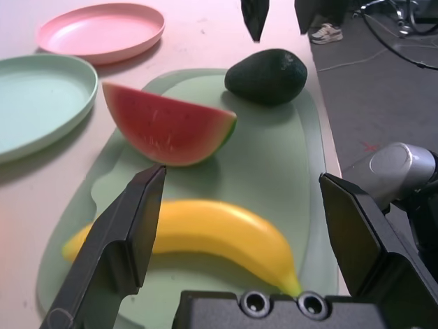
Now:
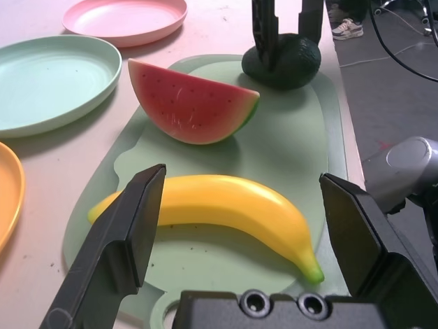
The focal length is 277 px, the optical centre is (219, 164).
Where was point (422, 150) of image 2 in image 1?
[403, 156]
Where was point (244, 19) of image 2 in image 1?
[222, 31]
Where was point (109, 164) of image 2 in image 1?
[86, 191]
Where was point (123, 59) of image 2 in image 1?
[100, 78]
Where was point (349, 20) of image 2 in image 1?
[328, 25]
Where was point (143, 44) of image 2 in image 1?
[121, 60]
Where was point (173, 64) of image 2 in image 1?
[152, 80]
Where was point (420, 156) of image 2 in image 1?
[402, 162]
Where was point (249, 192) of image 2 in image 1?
[230, 218]
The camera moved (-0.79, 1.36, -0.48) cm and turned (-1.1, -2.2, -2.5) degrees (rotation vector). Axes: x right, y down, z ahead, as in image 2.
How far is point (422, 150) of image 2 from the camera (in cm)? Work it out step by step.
Same point in image 1: (403, 156)
Lens distortion: small
With the camera's turn undone = (403, 156) rotated by (1.1, 2.2, 2.5) degrees = (419, 159)
Shift in y = 159 - 150 = 9 px, too small to triangulate
Estimated depth ~ 41.5 cm
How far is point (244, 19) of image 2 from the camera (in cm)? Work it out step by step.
Same point in image 1: (222, 31)
Lens distortion: small
With the camera's turn undone = (222, 31) rotated by (1.1, 2.2, 2.5) degrees = (239, 25)
Shift in y = 25 - 19 = 6 px, too small to triangulate
Estimated depth ~ 47.0 cm
